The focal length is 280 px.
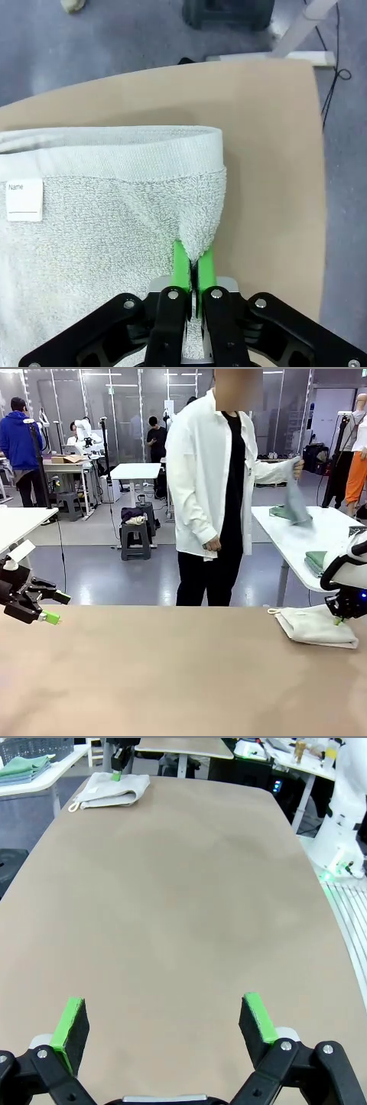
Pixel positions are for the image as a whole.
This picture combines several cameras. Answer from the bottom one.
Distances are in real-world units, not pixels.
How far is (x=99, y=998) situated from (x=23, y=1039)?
0.110m

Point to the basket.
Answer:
(34, 746)

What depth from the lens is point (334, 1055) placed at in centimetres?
8.2

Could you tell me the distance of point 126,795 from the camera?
0.652 metres

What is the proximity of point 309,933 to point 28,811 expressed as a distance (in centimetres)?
289.1

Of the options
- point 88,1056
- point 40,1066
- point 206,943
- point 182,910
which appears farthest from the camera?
point 182,910

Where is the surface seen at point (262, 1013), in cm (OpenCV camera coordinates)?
(3.5, 4.0, 11.3)

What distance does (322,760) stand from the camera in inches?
66.46

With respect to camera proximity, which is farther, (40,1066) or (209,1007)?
(209,1007)

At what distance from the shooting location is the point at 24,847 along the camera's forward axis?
6.443 ft

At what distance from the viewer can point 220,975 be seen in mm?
363

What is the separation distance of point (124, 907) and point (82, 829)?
0.863ft

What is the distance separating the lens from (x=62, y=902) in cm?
41.8

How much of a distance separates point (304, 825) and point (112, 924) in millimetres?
2316

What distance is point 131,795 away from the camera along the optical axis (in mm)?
650

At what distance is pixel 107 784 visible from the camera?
26.82 inches

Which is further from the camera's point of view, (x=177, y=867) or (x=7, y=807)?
(x=7, y=807)

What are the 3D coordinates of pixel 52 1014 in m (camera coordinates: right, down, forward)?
(-0.158, 0.113, 0.298)
